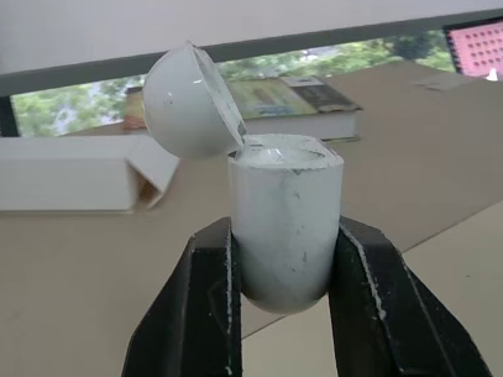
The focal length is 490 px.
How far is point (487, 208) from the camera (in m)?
0.423
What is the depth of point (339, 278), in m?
0.084
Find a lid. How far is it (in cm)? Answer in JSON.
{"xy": [190, 113], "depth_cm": 9.0}
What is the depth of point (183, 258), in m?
0.079
